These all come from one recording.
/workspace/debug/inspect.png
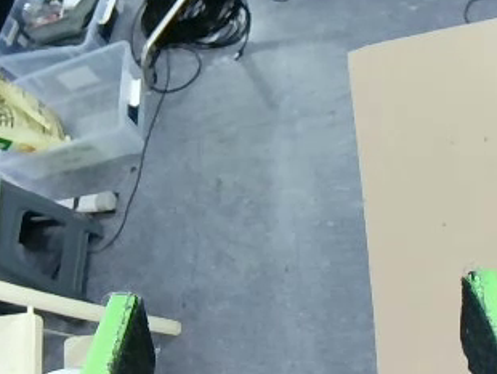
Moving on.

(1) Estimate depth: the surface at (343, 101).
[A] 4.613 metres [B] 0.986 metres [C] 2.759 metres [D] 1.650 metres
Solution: D
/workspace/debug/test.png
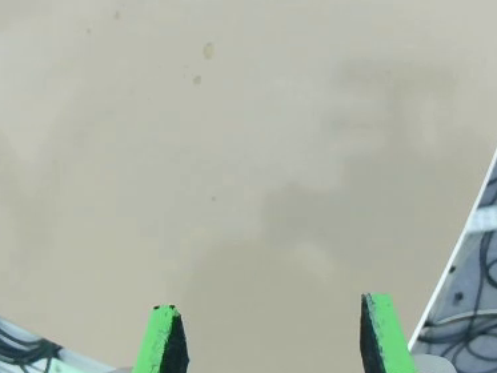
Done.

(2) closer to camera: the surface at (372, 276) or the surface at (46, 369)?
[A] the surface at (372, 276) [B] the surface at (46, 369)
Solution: A
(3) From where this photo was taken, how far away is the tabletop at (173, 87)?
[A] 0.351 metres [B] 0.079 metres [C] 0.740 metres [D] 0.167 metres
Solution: A
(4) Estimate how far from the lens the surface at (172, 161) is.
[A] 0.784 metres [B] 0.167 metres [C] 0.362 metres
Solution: C
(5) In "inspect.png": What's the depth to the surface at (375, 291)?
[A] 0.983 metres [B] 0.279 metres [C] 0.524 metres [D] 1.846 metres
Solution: C
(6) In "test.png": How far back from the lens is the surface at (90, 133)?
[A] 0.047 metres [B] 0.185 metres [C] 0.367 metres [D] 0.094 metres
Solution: C
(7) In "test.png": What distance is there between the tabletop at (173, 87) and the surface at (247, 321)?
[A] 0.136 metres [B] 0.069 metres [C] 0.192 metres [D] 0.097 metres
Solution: C
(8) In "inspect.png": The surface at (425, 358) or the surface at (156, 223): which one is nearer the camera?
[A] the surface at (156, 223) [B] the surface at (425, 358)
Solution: B
